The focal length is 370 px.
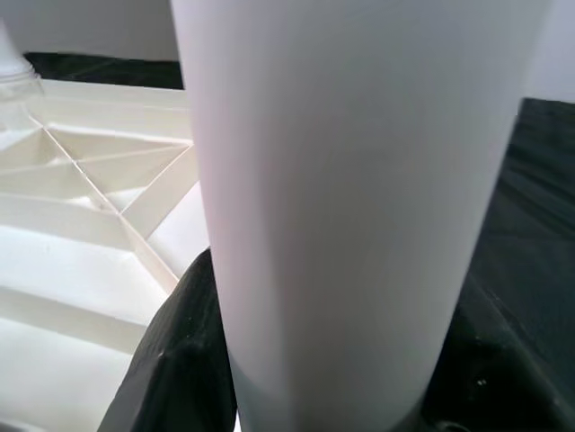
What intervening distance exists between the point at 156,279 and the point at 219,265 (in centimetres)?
17.4

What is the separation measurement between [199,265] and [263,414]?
1.16 inches

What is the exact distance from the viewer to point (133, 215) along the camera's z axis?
0.789ft

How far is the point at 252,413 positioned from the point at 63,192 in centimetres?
26.7

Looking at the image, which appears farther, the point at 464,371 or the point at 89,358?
the point at 89,358

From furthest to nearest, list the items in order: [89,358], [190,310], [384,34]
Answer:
1. [89,358]
2. [190,310]
3. [384,34]

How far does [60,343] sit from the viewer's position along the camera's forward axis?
7.22 inches

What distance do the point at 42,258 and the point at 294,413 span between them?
224 millimetres

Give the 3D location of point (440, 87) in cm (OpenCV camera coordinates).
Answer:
(1.8, -1.4, 4.2)

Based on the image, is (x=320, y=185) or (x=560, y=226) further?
(x=560, y=226)

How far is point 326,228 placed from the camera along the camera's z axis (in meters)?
0.051

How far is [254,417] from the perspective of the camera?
6.4 centimetres

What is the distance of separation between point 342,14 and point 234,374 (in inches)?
2.24

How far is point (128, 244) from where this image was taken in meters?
0.232

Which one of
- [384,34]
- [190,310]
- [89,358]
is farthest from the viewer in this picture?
[89,358]

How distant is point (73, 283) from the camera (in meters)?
0.209

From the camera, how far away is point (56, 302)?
19.7 cm

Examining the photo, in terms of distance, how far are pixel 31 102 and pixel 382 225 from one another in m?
0.400

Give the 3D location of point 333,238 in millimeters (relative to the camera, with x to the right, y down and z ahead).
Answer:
(6, 4, 51)

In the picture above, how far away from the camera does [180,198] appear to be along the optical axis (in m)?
0.267

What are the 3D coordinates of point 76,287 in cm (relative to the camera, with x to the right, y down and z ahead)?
(-12.0, 4.4, 20.7)

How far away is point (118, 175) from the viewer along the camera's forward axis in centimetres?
28.3

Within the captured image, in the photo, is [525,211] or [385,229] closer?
[385,229]
